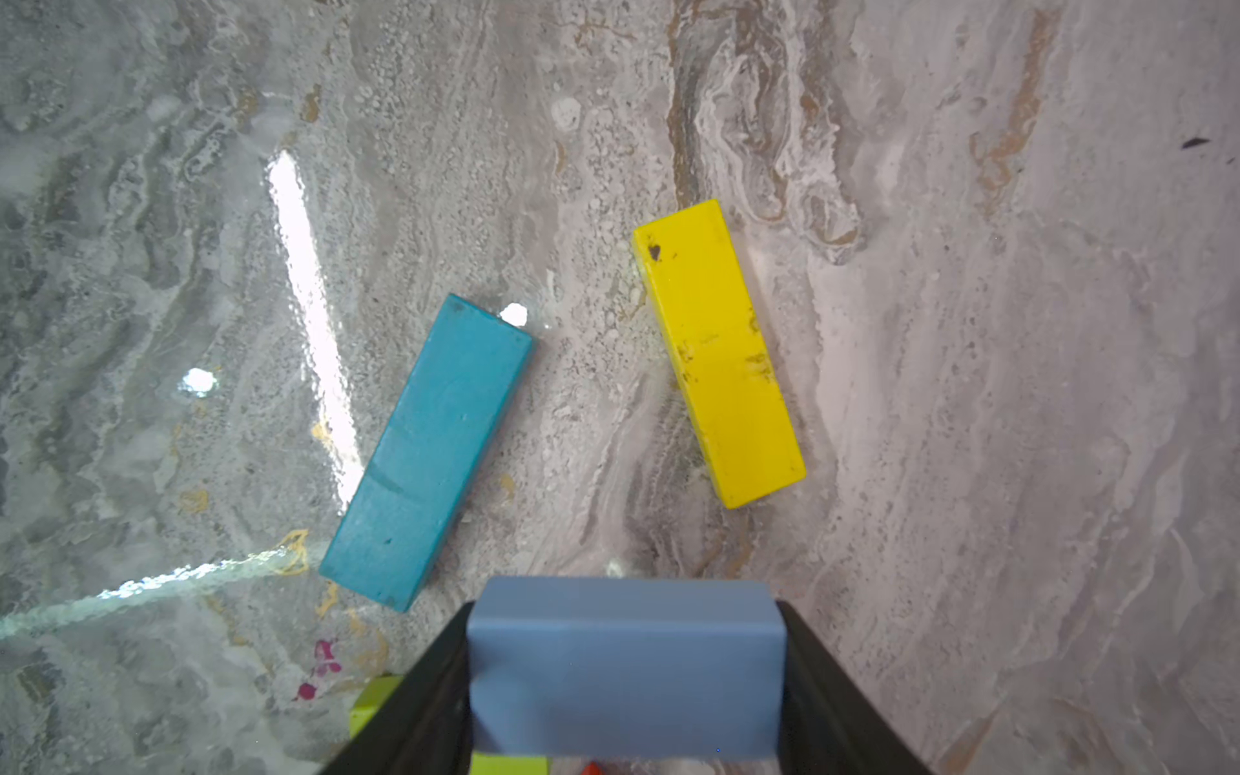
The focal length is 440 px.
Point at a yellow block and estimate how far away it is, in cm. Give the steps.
Pixel: (682, 246)
Edge pixels: (672, 215), (765, 494)
Apparent size = √((765 − 672)² + (494 − 215)²) = 294 px
Actual size ≈ 8.8 cm
Depth = focal length × actual size / apparent size = 440 × 8.8 / 294 = 13.2 cm
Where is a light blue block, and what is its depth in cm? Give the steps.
Pixel: (467, 369)
Edge pixels: (363, 594), (493, 316)
Apparent size = √((493 − 363)² + (594 − 316)²) = 307 px
Actual size ≈ 8.9 cm
Depth = focal length × actual size / apparent size = 440 × 8.9 / 307 = 12.8 cm
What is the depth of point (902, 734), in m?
0.162
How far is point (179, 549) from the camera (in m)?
0.144
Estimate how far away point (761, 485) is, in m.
0.141
